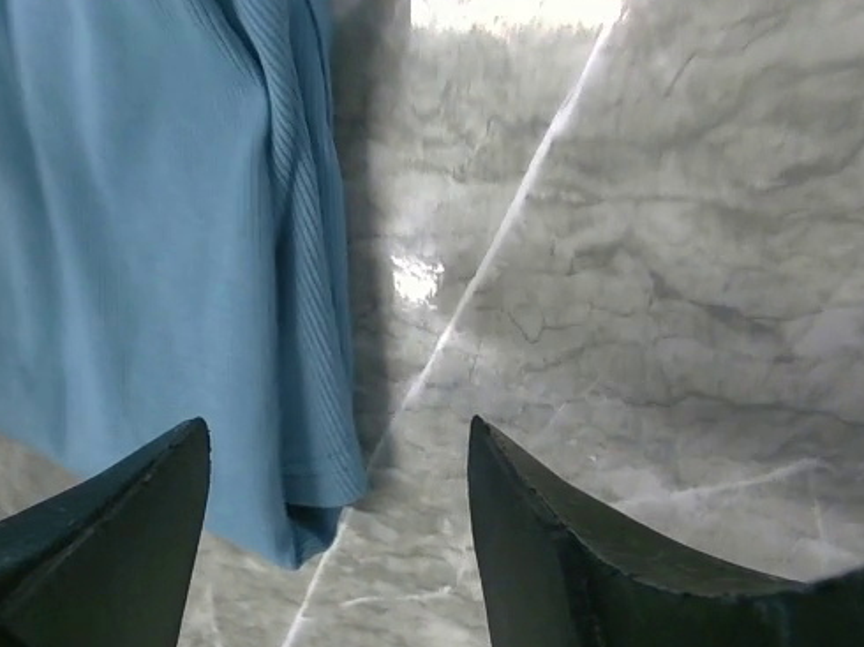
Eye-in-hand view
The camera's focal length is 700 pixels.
Tell the distance of the fingers tips to the ribbed cloth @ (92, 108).
A: 16.0 cm B: 11.1 cm C: 23.0 cm
B
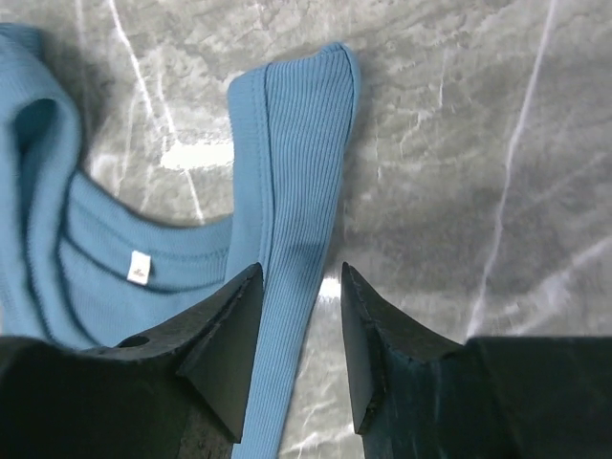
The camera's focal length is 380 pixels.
Tell the distance of the fingers tips to the teal cloth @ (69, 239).
A: 56.4 cm B: 14.3 cm C: 35.7 cm D: 22.6 cm
B
